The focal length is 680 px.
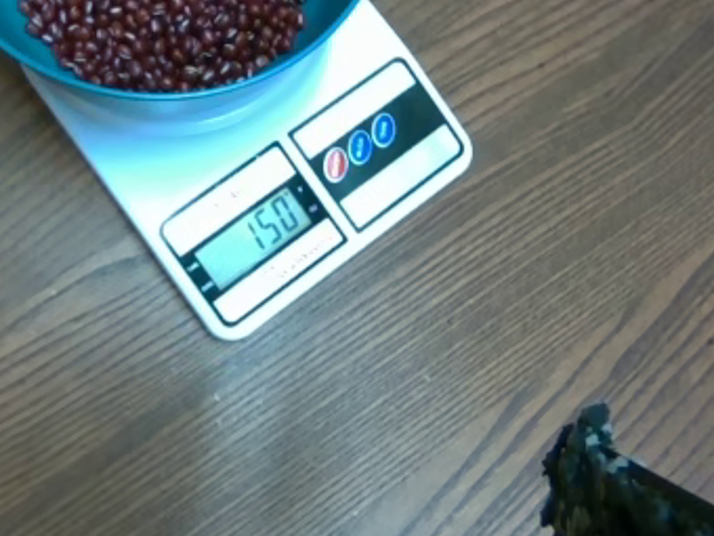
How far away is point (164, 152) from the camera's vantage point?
28.7 centimetres

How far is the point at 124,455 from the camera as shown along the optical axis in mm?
290

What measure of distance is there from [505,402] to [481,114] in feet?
0.460

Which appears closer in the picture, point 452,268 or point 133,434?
point 133,434

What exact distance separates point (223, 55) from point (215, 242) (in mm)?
80

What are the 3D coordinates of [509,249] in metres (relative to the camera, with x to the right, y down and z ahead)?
(0.072, -0.010, 0.349)

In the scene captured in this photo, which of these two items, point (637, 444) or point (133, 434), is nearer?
point (133, 434)

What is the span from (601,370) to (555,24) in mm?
177

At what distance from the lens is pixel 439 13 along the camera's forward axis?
35.6cm

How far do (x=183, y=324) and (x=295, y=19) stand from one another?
142mm

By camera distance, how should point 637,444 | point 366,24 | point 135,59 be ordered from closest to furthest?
point 135,59 → point 366,24 → point 637,444

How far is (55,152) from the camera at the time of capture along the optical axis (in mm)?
298

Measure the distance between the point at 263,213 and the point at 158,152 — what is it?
0.176ft

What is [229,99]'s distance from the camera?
24.3cm

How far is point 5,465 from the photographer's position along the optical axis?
277mm

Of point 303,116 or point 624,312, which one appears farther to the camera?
point 624,312

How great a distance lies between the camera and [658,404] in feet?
1.173

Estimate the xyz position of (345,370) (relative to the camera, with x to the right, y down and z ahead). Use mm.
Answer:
(-7, 47, 321)

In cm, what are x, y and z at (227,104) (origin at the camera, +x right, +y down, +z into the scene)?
(-5.1, -6.5, 26.2)

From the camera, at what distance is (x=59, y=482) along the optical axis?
0.282m

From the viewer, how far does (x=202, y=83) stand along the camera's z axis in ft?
0.877

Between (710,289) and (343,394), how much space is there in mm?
193

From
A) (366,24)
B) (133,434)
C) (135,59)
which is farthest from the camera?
(366,24)
